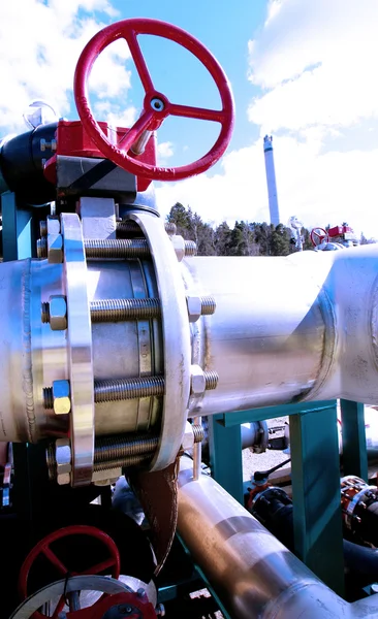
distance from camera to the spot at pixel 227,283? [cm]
78 centimetres

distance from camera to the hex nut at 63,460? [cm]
61 centimetres

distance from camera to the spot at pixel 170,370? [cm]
62 centimetres

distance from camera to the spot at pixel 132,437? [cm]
66 centimetres

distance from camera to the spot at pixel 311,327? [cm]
80 centimetres

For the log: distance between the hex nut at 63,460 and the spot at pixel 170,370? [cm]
17 centimetres

